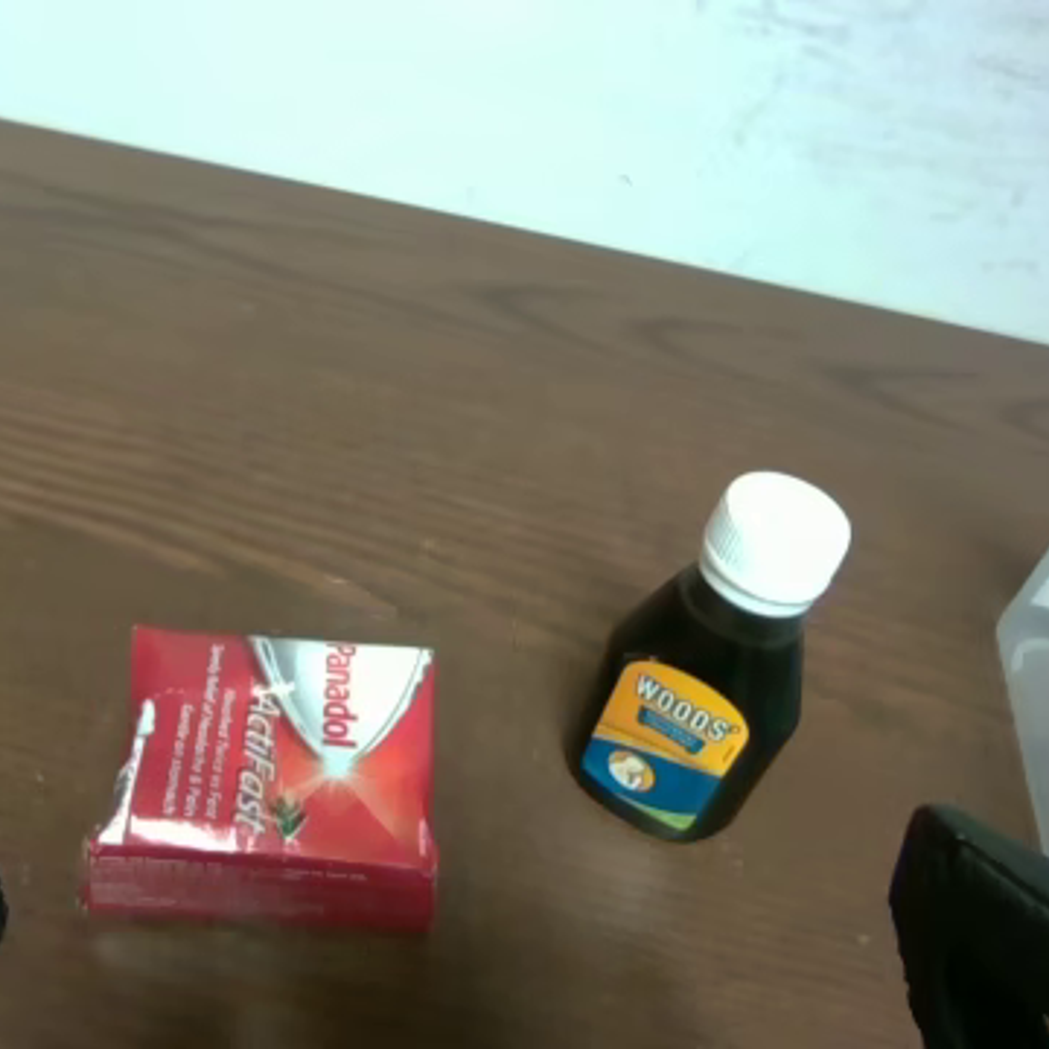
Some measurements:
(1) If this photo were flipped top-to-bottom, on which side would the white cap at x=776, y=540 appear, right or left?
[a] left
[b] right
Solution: [b] right
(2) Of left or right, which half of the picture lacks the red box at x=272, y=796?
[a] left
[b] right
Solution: [b] right
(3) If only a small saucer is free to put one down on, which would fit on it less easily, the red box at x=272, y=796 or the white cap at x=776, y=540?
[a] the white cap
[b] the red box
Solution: [b] the red box
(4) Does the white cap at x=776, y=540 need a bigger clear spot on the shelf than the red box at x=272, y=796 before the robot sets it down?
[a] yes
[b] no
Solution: [b] no
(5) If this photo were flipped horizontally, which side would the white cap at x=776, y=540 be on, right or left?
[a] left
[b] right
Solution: [a] left
